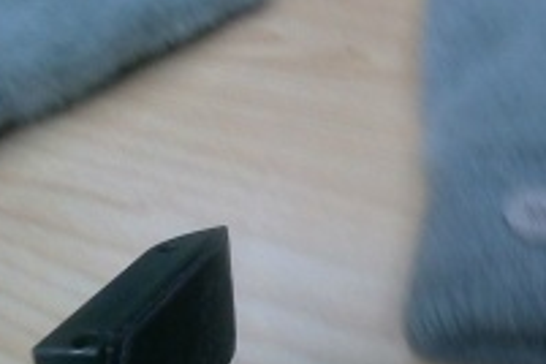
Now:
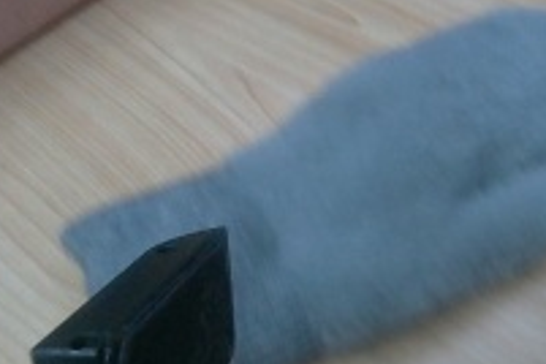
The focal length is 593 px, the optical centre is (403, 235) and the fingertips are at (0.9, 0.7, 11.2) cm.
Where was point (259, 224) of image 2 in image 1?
out of view
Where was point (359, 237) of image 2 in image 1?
[28, 8]
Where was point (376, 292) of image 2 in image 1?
[52, 43]
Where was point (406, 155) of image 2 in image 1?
out of view
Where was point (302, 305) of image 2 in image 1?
out of view
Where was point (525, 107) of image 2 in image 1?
out of view
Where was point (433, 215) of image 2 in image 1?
out of view
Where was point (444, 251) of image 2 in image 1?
[113, 8]
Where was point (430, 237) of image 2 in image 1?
[100, 1]
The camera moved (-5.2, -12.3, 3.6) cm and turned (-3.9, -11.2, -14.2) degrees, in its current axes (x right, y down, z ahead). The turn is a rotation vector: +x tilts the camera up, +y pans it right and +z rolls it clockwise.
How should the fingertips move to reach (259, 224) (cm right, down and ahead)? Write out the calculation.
In image 1: out of view, so can't triangulate
Estimated depth ≈ 19.2 cm
Right of the camera = (x - centre x) · depth / focal length = (259 - 403) · 19.2 / 593 = -4.7 cm
Down from the camera = (y - centre y) · depth / focal length = (224 - 235) · 19.2 / 593 = -0.4 cm
Offset = (right, down, depth) - fingertips = (-4.7, -0.4, 19.2) - (0.9, 0.7, 11.2) = (-5.6, -1.1, 8.0) cm
Between the fingers? no
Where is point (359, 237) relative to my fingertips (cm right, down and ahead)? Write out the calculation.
In image 1: (28, 8)
Lens distortion: small
With the camera's turn undone = (28, 8) rotated by (3.9, 11.2, 14.2) degrees = (230, -85)
Parallax in y = -85 - 237 = -322 px
Pixels from centre = -85 - 235 = -320 px
Depth = (focal length · move down - pixels from centre · move ahead) / parallax = (593 · (-12.3) - (-320) · 3.6) / (-322) = (-7293.9 - (-1152)) / (-322) = -6141.9 / (-322) = 19.1 cm
Right of the camera = (x - centre x) · depth / focal length = (359 - 403) · 19.1 / 593 = -1.4 cm
Down from the camera = (y - centre y) · depth / focal length = (237 - 235) · 19.1 / 593 = 0.1 cm
Offset = (right, down, depth) - fingertips = (-1.4, 0.1, 19.1) - (0.9, 0.7, 11.2) = (-2.3, -0.6, 7.9) cm
Between the fingers? no
